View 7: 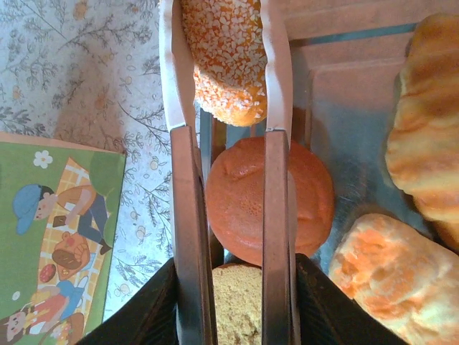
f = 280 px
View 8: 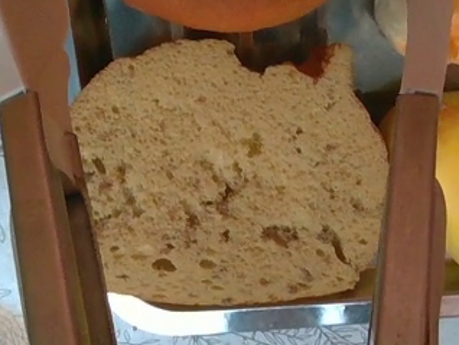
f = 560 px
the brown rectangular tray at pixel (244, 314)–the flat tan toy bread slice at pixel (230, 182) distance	6 cm.
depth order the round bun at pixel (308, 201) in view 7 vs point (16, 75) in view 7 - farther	Point (16, 75) in view 7.
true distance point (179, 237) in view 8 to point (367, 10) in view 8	10 cm.
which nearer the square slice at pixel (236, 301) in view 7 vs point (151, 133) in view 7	The square slice at pixel (236, 301) in view 7.
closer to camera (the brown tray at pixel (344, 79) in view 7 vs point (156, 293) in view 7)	Point (156, 293) in view 7.
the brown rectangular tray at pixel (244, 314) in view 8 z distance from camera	22 cm.
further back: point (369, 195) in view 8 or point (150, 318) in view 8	Point (150, 318) in view 8.
